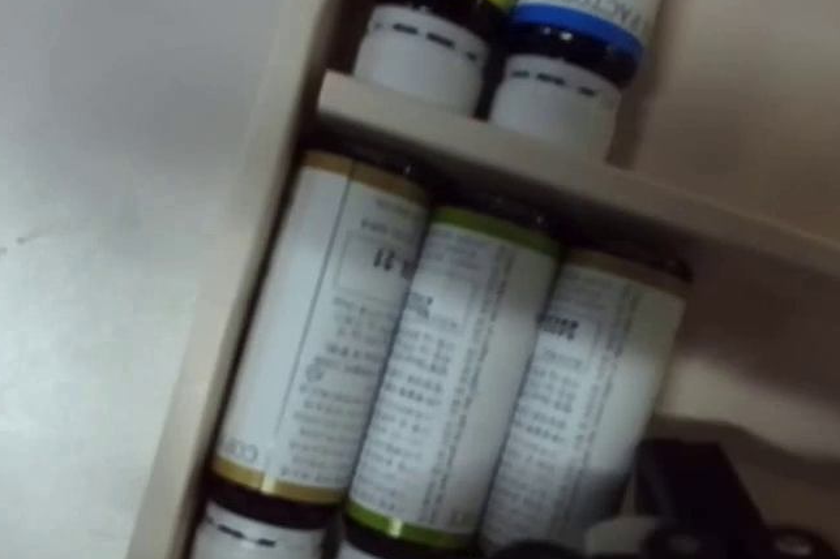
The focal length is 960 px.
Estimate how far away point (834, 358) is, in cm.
18.1
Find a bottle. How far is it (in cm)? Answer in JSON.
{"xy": [355, 215], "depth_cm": 14.9}
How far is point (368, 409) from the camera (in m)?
0.16
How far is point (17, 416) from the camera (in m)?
0.17
